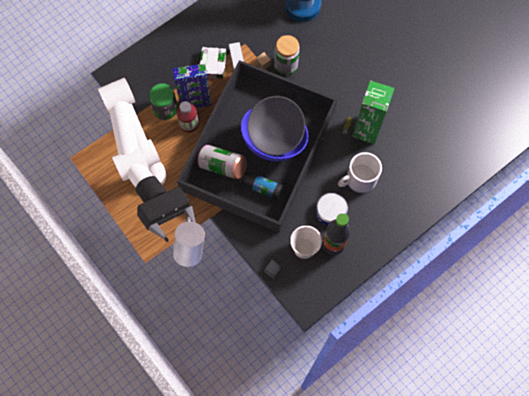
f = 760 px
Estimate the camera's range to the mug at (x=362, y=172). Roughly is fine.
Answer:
about 2.1 m
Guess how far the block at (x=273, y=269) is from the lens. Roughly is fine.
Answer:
about 2.0 m
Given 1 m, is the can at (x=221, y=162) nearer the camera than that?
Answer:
no
